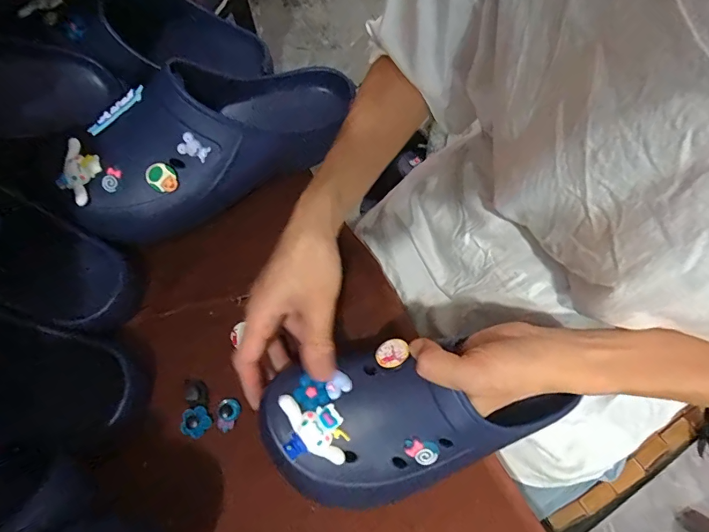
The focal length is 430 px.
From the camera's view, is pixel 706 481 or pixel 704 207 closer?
pixel 704 207

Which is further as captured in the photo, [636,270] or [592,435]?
[592,435]

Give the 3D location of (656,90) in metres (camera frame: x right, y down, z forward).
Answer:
(0.131, -0.076, 0.186)

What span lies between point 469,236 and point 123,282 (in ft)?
1.09

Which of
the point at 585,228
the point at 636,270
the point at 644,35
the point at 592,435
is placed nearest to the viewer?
the point at 644,35

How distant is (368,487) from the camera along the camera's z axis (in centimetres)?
29.9

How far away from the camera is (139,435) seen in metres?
0.36

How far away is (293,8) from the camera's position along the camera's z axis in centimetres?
145.1

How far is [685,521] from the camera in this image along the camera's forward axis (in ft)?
2.91

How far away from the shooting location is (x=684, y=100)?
0.581 feet

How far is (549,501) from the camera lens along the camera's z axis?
19.55 inches

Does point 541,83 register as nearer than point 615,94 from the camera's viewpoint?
No

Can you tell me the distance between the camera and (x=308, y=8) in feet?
4.82

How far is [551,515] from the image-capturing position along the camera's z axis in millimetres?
498

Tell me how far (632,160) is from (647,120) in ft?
0.07

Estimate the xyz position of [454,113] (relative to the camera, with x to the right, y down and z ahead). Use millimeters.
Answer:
(106, -162, 457)

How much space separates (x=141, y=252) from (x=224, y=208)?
8.9 cm

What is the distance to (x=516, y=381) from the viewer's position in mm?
263

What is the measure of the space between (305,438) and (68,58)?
43.9 centimetres

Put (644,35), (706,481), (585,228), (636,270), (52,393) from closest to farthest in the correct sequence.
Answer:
1. (644,35)
2. (636,270)
3. (585,228)
4. (52,393)
5. (706,481)

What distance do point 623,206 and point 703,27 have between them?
0.10m

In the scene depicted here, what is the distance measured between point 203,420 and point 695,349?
369 millimetres

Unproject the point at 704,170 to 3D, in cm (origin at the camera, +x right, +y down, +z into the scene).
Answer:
(15.2, -4.1, 18.7)
